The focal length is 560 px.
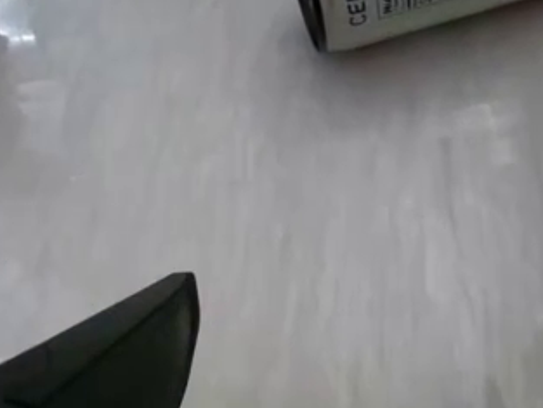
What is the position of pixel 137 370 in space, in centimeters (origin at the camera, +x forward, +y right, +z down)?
(8.1, -1.8, 2.3)

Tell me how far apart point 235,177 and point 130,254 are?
0.142 feet

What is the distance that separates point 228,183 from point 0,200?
0.084 meters

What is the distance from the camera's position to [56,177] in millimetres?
215

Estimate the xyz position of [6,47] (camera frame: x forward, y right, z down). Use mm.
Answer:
(253, -112, -66)

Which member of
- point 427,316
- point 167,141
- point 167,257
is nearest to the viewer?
point 427,316

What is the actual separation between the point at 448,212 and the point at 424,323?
1.49 inches

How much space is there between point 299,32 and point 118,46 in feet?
0.247

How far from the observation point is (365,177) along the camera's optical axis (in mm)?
190

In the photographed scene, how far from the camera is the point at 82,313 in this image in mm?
187

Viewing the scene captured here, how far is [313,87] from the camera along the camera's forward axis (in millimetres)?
212

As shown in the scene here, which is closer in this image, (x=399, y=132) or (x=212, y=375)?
(x=212, y=375)

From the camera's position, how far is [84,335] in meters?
0.079

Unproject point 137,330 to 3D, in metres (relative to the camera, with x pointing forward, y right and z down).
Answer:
(0.081, -0.018, 0.018)

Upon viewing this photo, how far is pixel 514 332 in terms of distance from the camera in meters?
0.156

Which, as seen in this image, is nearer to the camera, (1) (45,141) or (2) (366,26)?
(2) (366,26)

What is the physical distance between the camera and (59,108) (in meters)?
0.231

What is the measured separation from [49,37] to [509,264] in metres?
0.207

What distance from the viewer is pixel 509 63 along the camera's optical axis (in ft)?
0.657

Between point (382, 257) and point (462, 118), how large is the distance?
0.060 m

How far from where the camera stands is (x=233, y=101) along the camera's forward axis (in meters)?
0.216

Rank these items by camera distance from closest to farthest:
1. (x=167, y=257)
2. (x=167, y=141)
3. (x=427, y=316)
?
(x=427, y=316) < (x=167, y=257) < (x=167, y=141)

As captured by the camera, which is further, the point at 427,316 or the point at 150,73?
the point at 150,73
